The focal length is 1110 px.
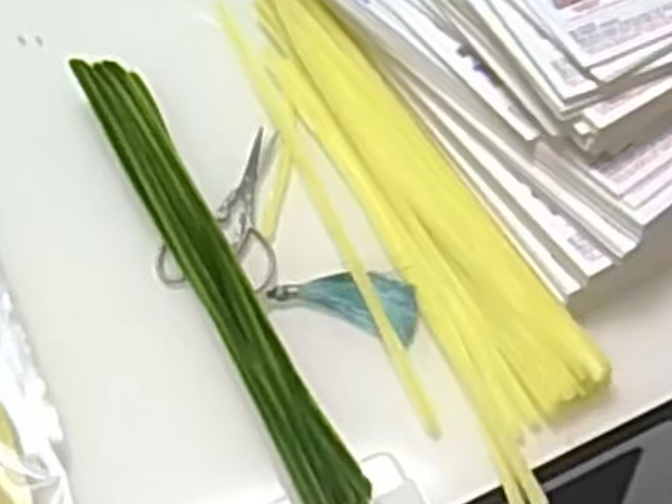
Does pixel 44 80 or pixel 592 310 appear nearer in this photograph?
pixel 592 310

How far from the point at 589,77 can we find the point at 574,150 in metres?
0.037

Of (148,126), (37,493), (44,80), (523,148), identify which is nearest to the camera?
(37,493)

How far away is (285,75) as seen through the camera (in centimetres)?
62.1

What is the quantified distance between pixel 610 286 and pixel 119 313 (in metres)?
0.245

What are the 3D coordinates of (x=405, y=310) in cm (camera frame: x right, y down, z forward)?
(3.4, 2.8, 53.8)

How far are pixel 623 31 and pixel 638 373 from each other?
0.527ft

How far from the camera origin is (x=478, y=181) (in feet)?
1.813

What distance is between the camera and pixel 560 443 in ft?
1.651

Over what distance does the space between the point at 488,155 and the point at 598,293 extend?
87 mm

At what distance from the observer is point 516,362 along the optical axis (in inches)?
20.05

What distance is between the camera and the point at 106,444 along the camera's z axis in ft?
1.671

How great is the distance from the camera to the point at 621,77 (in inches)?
19.34

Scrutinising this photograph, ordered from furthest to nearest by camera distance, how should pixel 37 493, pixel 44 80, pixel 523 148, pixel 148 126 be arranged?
pixel 44 80, pixel 148 126, pixel 523 148, pixel 37 493

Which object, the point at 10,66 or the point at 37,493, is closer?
the point at 37,493

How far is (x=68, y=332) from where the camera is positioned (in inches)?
21.40

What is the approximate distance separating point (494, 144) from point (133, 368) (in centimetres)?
20.6

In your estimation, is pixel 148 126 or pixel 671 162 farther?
pixel 148 126

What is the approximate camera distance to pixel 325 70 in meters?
0.611

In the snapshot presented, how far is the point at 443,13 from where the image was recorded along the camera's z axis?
0.555 metres

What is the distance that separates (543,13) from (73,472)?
29.5cm

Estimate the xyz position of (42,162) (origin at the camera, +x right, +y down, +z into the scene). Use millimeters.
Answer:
(-163, -50, 629)

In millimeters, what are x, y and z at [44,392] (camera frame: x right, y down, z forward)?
(-132, 63, 516)
